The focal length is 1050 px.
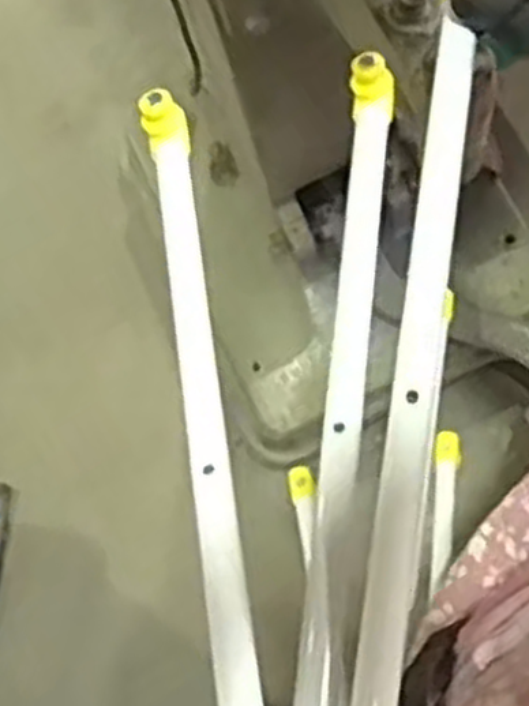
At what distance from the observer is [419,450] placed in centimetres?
39.6

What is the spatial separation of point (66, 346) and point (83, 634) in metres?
0.396

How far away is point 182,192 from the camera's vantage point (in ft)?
1.704

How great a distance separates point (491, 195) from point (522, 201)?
0.100m

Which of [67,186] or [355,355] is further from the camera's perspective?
[67,186]

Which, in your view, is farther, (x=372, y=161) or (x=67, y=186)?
(x=67, y=186)

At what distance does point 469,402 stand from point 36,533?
610 millimetres

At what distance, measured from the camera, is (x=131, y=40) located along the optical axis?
67.43 inches

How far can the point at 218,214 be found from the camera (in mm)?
1467

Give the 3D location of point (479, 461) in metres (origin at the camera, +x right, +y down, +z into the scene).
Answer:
(0.290, 0.144, 1.420)

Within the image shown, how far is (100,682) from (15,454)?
12.72 inches

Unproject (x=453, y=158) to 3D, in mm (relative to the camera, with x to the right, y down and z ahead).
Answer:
(81, -83, 437)

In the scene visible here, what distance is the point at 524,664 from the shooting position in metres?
0.400

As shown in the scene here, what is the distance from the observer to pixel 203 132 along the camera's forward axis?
1456 millimetres

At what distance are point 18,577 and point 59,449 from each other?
17.3 centimetres

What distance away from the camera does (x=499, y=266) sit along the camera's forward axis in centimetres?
134.4

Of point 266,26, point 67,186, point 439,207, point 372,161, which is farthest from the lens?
point 67,186

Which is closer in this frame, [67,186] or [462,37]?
[462,37]

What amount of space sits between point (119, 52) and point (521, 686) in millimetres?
1512

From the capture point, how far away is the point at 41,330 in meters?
1.571

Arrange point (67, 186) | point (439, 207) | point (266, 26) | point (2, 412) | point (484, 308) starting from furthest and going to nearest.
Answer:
point (67, 186) > point (2, 412) > point (484, 308) > point (266, 26) > point (439, 207)

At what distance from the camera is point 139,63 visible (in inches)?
66.61

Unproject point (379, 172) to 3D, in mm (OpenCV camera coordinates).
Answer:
(59, -92, 523)
